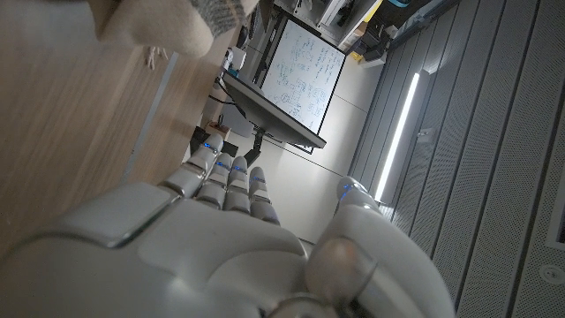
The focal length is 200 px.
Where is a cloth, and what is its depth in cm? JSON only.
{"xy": [168, 21], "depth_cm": 12.4}
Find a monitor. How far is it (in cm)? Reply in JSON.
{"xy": [265, 113], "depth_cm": 63.6}
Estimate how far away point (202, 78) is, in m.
0.443
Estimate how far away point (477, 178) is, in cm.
123.9
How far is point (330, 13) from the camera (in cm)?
211.3
